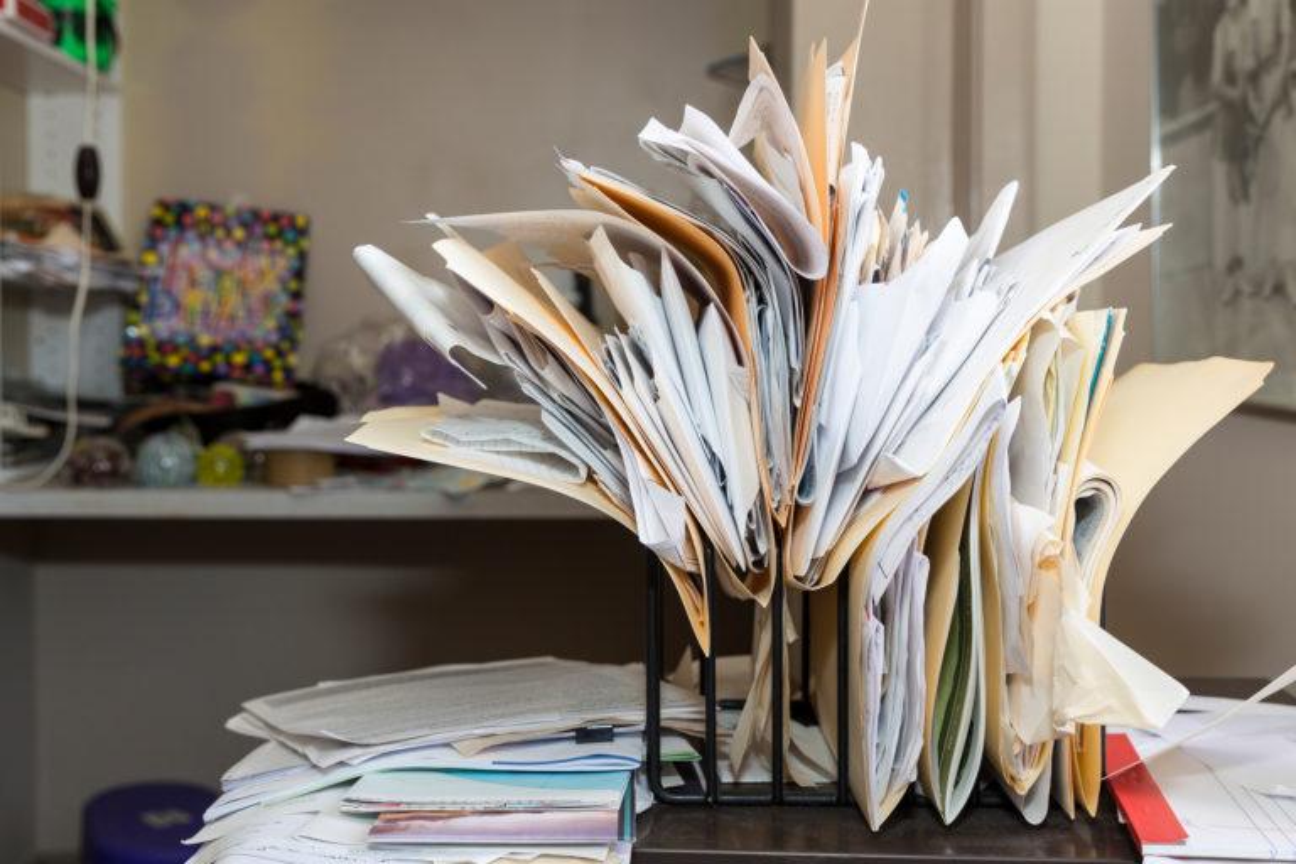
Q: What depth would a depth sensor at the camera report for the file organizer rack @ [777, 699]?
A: 114.5 cm
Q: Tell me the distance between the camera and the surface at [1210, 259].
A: 165.5 cm
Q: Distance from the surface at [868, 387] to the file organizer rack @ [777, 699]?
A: 19.0 cm
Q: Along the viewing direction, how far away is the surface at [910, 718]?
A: 110.2 cm
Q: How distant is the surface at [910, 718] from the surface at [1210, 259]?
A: 70.5 cm
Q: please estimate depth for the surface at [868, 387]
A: 109.2 cm
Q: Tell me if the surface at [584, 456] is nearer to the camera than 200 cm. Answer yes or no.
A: yes
